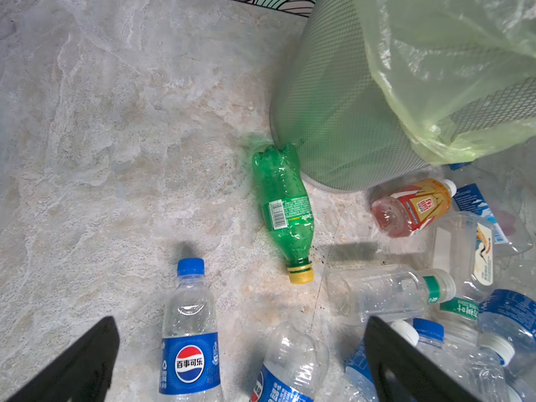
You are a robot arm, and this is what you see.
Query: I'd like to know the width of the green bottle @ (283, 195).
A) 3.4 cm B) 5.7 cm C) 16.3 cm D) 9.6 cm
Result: B
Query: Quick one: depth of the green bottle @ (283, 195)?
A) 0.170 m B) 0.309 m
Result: B
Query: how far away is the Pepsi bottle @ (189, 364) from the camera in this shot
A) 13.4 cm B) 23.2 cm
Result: B
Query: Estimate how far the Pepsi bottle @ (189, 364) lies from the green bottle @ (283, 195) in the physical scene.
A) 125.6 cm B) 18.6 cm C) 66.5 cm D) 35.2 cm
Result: B
